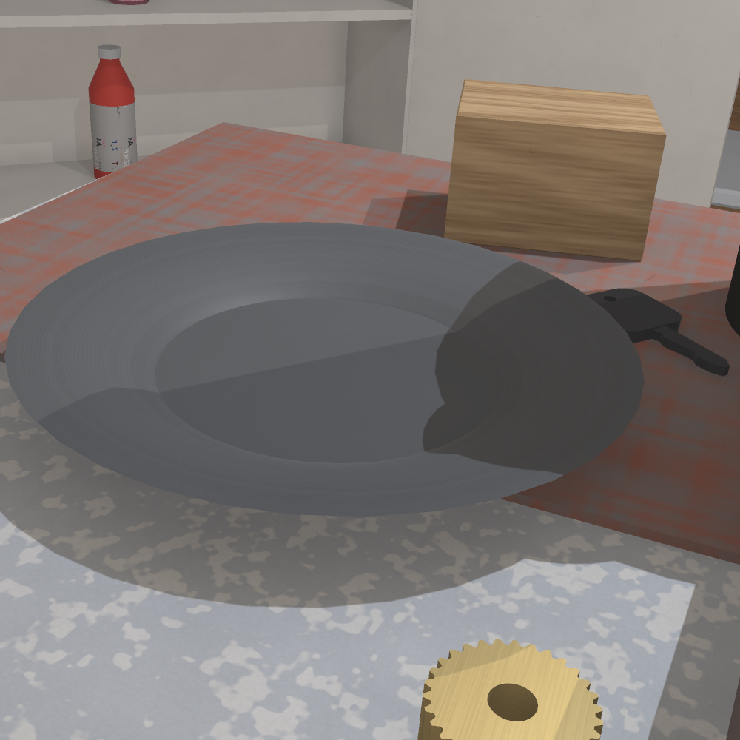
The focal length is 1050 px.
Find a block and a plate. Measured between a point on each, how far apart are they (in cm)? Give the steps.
Block: at (553, 169), depth ≈ 34.3 cm
Plate: at (324, 368), depth ≈ 26.5 cm
Difference across the image ≈ 9.7 cm
Depth difference = 34.3 - 26.5 = 7.8 cm
Straight-line distance = √(difference across the image² + depth difference²) = √(9.7² + 7.8²) = 12.4 cm
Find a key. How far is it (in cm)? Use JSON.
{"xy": [656, 325], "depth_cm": 30.0}
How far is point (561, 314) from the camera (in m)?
0.282
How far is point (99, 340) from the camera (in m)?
0.257
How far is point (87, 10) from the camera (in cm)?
128.1
